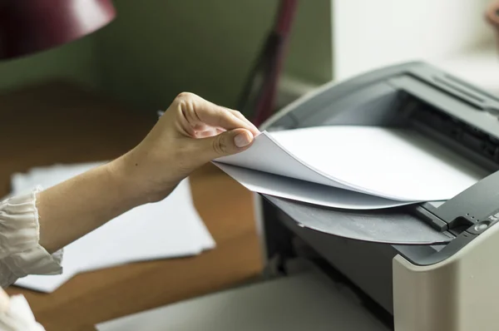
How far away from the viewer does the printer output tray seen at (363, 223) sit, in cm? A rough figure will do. From where the picture was taken, the printer output tray seen at (363, 223) is about 103 cm away.
